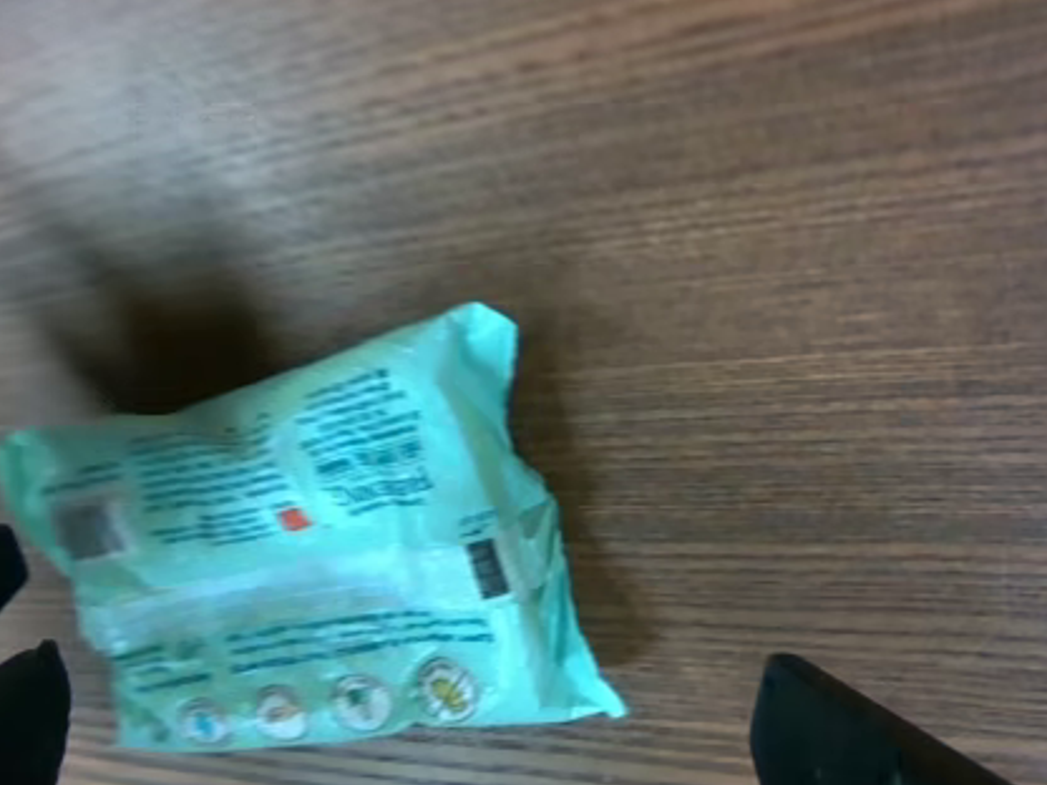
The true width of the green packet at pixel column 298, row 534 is 7 cm.
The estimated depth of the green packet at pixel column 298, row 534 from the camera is 16 cm.
